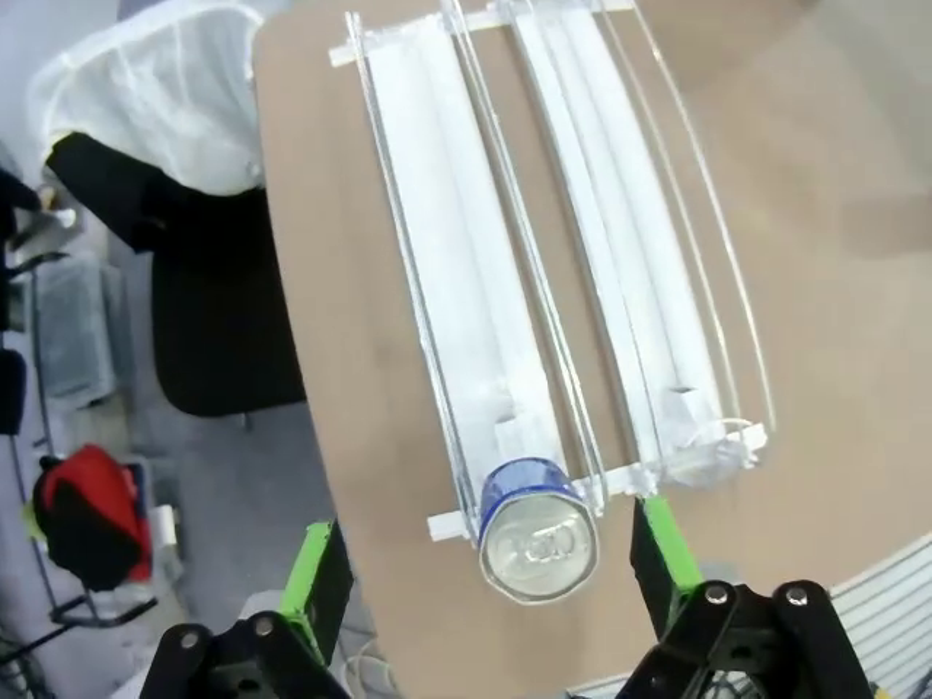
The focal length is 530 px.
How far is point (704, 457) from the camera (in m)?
0.330
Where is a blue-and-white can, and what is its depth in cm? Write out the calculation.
Location: (539, 543)
Edges: (478, 530), (596, 530)
Size in pixels = 596 - 478 = 118 px
Physical size ~ 5.0 cm
Distance from the camera = focal length * physical size / size in pixels = 530 * 5.0 / 118 = 22.5 cm
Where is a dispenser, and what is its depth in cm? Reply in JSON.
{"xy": [481, 335], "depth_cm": 34.9}
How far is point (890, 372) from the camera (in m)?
0.340
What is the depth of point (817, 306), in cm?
34.5
